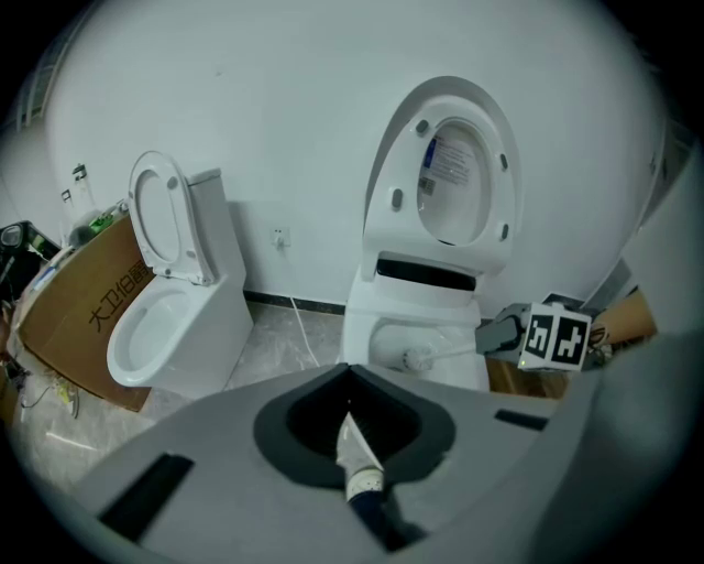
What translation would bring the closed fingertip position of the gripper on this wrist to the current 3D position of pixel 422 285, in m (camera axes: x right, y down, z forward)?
(0.179, -0.043, 0.299)

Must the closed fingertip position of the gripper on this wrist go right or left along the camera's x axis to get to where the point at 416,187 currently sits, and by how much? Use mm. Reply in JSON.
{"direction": "right", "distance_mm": 131}

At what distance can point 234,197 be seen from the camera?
1.678 ft

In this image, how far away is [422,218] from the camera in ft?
1.338

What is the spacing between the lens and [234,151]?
39.9 centimetres

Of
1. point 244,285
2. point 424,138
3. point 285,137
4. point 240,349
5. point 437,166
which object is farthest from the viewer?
point 244,285

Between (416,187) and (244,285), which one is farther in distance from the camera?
(244,285)

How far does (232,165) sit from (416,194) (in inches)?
23.60

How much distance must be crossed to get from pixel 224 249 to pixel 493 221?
2.591ft

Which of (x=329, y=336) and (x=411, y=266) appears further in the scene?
(x=329, y=336)

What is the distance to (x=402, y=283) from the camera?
41.4 centimetres

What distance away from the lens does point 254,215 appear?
0.559 meters

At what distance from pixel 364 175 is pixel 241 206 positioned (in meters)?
0.467

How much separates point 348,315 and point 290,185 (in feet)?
1.493

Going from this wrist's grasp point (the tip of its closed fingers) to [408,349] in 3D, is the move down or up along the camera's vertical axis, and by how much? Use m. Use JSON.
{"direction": "down", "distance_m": 0.180}

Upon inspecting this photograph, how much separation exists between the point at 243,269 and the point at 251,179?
34.5cm

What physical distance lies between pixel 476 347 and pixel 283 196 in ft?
2.264

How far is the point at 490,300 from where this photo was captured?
780 millimetres

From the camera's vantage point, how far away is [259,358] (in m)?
0.677

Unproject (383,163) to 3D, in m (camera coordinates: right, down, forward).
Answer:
(0.067, -0.246, 0.299)

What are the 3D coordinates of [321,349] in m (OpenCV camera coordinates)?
(-0.139, 0.326, 0.757)

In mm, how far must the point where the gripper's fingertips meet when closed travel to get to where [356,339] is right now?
284

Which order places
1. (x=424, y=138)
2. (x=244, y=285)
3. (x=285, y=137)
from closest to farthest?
(x=424, y=138), (x=285, y=137), (x=244, y=285)

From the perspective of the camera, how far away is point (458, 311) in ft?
1.430

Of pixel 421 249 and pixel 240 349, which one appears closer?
pixel 421 249

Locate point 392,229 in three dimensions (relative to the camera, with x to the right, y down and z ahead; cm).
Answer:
(8.9, -11.2, 34.2)

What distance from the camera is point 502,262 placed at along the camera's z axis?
1.150ft
